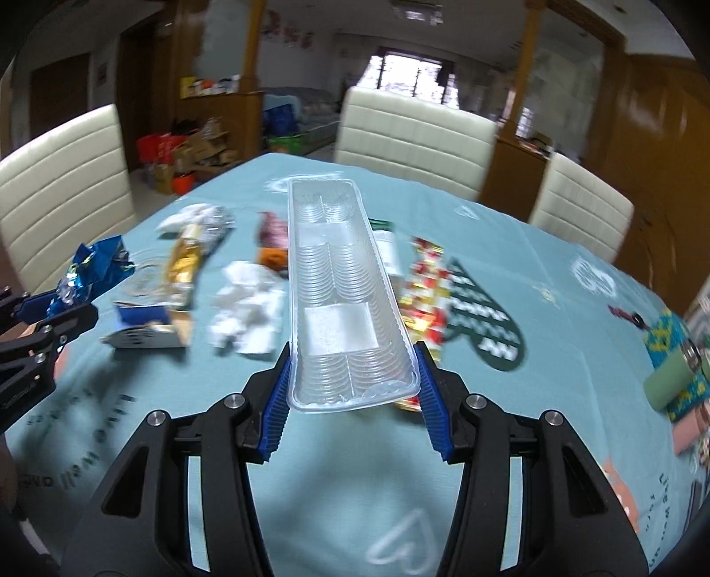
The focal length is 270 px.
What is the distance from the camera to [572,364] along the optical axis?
234 mm

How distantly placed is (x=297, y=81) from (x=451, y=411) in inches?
196.25

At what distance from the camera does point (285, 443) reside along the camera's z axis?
0.499 feet

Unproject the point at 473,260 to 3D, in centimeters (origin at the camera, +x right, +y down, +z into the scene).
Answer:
(16.6, -3.4, 35.7)

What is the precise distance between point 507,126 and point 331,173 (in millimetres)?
1698

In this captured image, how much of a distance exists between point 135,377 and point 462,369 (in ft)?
0.897

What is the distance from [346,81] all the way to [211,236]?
235.64 inches

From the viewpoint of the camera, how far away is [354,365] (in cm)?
12.5

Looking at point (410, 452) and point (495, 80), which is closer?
point (410, 452)

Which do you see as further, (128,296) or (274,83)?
(274,83)

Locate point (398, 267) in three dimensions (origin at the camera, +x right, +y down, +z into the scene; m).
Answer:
(0.040, -0.016, 0.247)

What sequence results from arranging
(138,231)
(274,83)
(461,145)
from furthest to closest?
(274,83), (461,145), (138,231)

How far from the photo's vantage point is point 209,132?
1.752 m

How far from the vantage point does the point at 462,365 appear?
0.725 ft

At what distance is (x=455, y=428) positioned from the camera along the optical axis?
0.218 feet

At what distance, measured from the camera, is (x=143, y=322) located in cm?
17.3

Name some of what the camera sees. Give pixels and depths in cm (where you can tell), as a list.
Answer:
- green cylinder [670,382]
- small torn box [147,329]: 16.3 cm
- long clear plastic tray [342,284]

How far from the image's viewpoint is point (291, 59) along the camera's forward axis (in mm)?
3093
